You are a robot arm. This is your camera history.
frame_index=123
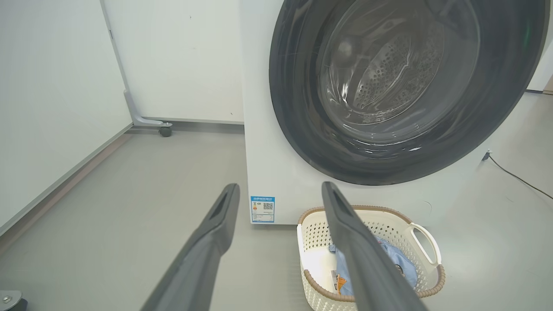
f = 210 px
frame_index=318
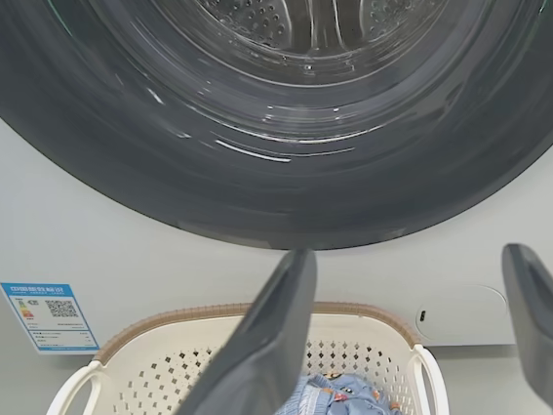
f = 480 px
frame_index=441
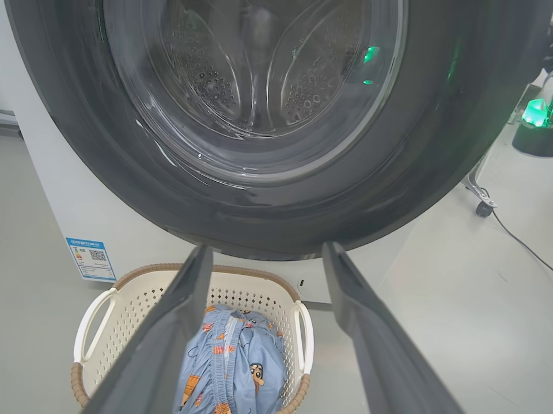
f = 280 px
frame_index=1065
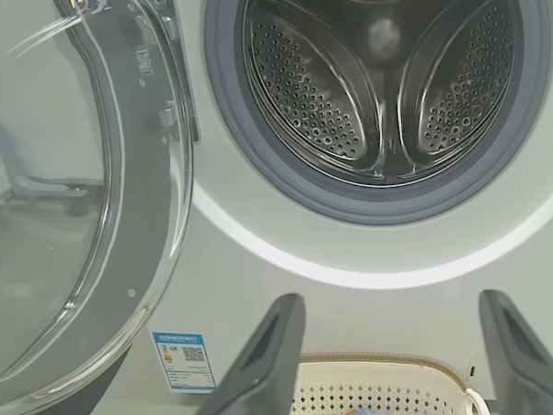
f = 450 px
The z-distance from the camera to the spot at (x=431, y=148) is 49.3 centimetres.
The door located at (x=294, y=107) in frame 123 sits 41.5 centimetres from the camera.
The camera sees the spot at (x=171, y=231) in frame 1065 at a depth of 32.6 centimetres.
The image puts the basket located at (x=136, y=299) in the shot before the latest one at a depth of 43.6 centimetres.
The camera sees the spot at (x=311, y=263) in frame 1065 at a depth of 54.5 centimetres.
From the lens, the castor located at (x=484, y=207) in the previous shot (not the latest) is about 104.0 centimetres away.
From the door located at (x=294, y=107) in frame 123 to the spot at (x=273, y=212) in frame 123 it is 31.3 centimetres.
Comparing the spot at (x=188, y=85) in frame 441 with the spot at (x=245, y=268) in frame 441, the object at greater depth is the spot at (x=245, y=268) in frame 441.
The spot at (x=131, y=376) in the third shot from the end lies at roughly 47.7 centimetres from the camera.
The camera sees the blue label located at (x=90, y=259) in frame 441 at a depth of 49.3 centimetres.
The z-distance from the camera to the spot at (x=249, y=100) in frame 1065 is 48.4 centimetres.
